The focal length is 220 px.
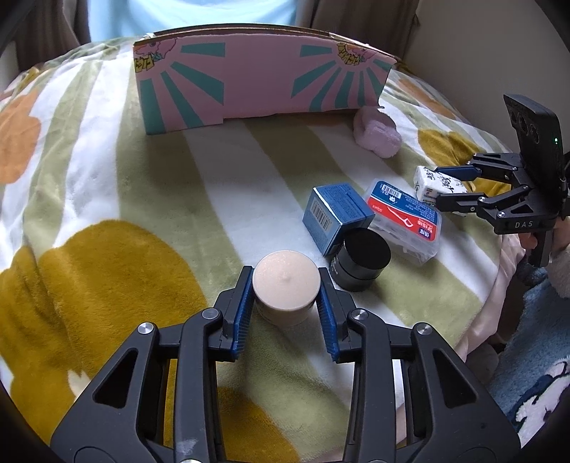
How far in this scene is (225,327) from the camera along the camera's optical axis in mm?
72

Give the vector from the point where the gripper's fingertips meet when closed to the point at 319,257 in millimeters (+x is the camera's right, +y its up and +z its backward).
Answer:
(24, 6, -24)

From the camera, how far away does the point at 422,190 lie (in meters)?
0.181

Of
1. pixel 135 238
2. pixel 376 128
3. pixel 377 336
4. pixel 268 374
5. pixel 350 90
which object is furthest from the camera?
pixel 350 90

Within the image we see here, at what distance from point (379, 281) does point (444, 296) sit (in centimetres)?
6.4

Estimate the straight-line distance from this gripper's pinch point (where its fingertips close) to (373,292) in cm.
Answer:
6.6

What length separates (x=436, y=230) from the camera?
6.04 inches

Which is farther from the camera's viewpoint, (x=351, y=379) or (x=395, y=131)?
(x=395, y=131)

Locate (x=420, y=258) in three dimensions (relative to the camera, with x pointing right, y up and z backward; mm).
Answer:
(109, -33, -151)

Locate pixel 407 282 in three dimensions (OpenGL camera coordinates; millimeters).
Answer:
(95, -51, -146)

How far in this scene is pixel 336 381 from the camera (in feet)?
0.312

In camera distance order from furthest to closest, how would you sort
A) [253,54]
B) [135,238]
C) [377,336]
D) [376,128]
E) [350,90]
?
[350,90] → [376,128] → [253,54] → [135,238] → [377,336]

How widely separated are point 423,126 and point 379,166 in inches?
7.01

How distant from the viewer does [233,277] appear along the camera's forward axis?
13.0cm

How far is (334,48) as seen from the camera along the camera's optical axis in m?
0.184

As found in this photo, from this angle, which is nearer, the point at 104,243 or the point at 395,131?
the point at 104,243

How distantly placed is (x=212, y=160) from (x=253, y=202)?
0.057 m

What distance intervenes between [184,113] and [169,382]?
0.724ft

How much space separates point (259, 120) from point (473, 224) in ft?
0.938

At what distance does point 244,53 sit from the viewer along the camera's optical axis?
15.8cm

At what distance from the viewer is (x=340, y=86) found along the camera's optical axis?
230 millimetres

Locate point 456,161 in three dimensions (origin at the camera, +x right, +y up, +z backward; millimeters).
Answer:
(286, 93, -276)

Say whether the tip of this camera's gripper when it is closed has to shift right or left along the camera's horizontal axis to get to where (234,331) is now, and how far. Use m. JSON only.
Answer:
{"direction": "left", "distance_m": 0.019}

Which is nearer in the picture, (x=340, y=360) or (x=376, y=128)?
(x=340, y=360)

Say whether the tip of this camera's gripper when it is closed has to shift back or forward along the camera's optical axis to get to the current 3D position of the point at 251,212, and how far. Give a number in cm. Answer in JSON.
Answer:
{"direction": "forward", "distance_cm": 3.4}

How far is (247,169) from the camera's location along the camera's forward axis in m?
0.187

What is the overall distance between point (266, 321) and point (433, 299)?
0.129m
